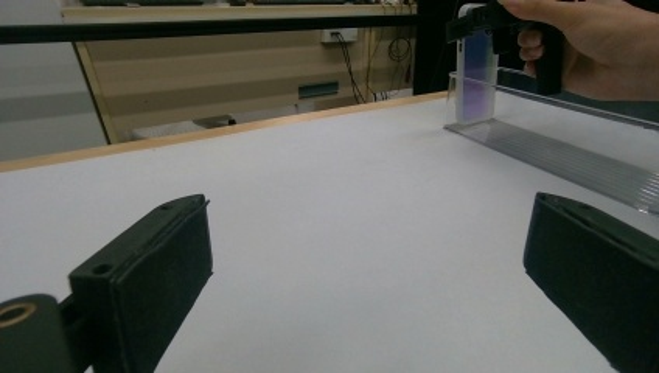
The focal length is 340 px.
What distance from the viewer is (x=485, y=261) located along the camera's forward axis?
23.1cm

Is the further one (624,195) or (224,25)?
(224,25)

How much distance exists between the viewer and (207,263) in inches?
3.51

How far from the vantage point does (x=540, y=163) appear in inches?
14.22

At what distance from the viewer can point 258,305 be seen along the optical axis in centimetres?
20.0

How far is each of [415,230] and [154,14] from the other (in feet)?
4.310

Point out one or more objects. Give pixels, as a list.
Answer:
- case [476,73]

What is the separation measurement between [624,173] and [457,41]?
23.8 centimetres

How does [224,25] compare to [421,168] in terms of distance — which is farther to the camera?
[224,25]

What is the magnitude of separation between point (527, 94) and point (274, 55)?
1.286 metres

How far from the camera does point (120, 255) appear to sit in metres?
0.061

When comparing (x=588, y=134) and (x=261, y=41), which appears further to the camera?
(x=261, y=41)

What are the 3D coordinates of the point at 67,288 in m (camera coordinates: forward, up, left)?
(0.211, -0.064, 0.166)

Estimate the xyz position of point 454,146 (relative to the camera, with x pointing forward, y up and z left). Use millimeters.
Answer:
(409, 48, -151)

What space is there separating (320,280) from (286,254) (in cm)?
3.6

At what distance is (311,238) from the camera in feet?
0.840

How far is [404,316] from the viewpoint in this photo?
0.630 ft

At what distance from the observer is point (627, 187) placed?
0.299 meters
